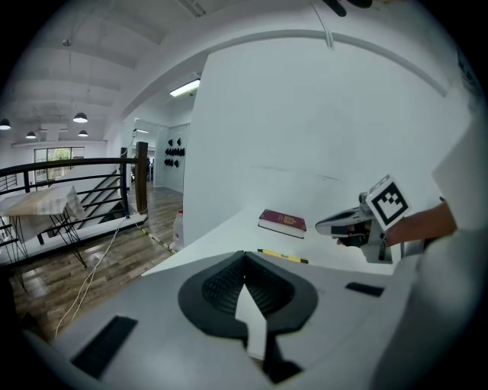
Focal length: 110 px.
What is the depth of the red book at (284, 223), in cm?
50.3
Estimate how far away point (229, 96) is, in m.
0.664
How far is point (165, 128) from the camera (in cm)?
366.3
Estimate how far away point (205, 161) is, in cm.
80.6
